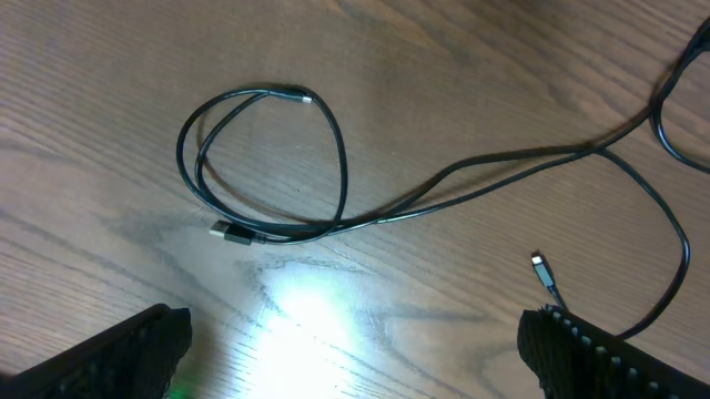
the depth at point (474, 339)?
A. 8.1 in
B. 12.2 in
B
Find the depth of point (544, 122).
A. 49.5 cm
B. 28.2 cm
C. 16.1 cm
B
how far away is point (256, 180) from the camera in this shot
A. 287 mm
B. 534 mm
A
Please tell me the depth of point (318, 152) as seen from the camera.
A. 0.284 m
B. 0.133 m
A
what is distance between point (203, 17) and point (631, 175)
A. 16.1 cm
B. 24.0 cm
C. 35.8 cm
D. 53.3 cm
C
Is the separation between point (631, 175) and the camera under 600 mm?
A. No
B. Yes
B
